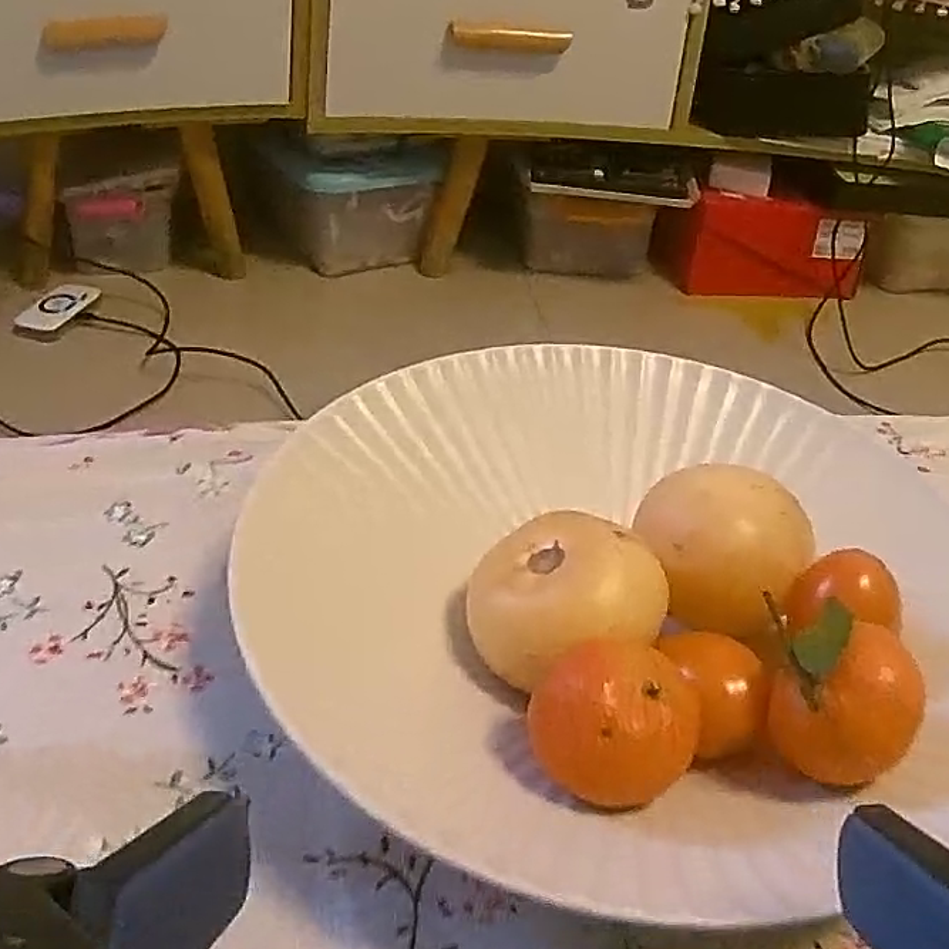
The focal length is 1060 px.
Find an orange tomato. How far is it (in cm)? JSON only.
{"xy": [612, 710], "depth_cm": 22.2}
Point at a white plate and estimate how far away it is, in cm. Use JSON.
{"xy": [366, 524], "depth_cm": 28.5}
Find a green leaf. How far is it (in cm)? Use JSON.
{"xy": [817, 646], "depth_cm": 23.5}
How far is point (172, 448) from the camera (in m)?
0.341
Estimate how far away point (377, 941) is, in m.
0.224
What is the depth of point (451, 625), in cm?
28.0
